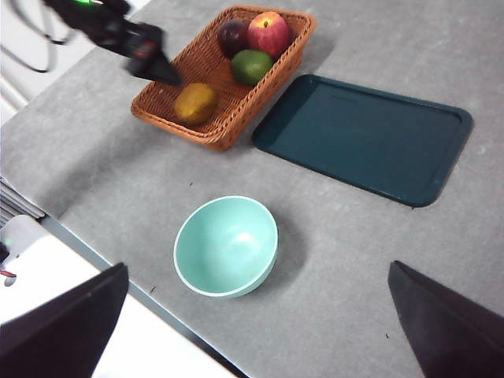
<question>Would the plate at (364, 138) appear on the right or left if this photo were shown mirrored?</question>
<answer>Left</answer>
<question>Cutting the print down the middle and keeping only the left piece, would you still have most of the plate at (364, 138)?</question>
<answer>No</answer>
